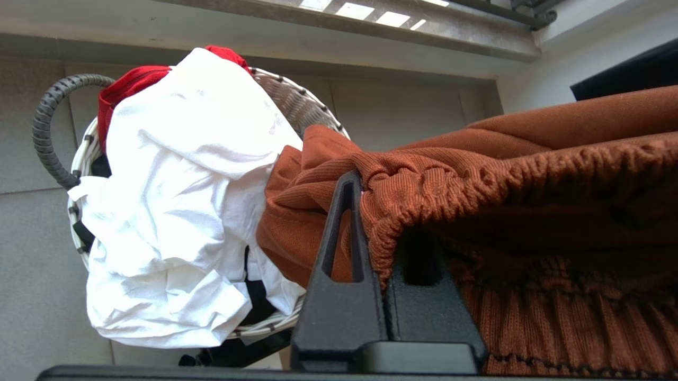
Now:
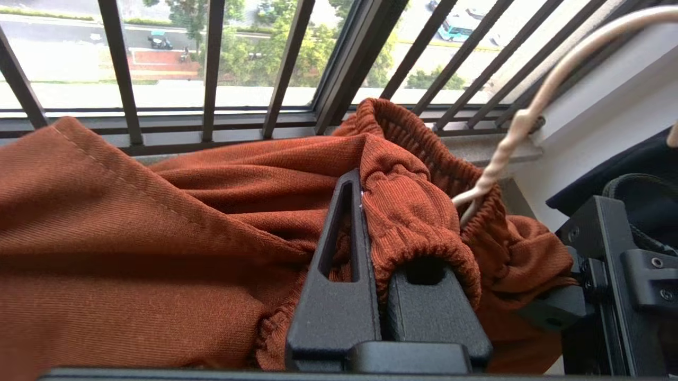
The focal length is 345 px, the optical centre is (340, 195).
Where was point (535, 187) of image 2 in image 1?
[518, 92]
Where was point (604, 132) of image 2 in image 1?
[612, 40]
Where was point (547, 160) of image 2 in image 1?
[541, 64]
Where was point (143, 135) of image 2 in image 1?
out of view
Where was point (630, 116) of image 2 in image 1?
[648, 25]
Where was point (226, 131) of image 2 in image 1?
out of view
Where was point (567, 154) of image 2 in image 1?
[563, 60]
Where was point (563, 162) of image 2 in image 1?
[556, 69]
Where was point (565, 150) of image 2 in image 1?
[564, 55]
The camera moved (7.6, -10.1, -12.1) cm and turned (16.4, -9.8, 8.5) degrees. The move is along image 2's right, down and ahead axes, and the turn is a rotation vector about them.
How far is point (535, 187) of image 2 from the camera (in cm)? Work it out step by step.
Match in image 1: (518, 92)
Lens distortion: small
Corrected for the turn = (518, 92) rotated by (-16.4, 9.8, -8.5) degrees = (576, 158)
Parallax in x = 576 - 535 = 41 px
Pixels from centre = 576 - 340 = 236 px
Depth = (focal length * move right - pixels from centre * move ahead) / parallax = (345 * 7.6 - 236 * (-12.1)) / 41 = (2622 - (-2855.6)) / 41 = 5477.6 / 41 = 133.6 cm
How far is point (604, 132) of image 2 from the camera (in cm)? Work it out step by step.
Match in image 1: (612, 40)
Lens distortion: small
Corrected for the turn = (612, 40) rotated by (-16.4, 9.8, -8.5) degrees = (664, 90)
Parallax in x = 664 - 604 = 60 px
Pixels from centre = 664 - 340 = 324 px
Depth = (focal length * move right - pixels from centre * move ahead) / parallax = (345 * 7.6 - 324 * (-12.1)) / 60 = (2622 - (-3920.4)) / 60 = 6542.4 / 60 = 109.0 cm
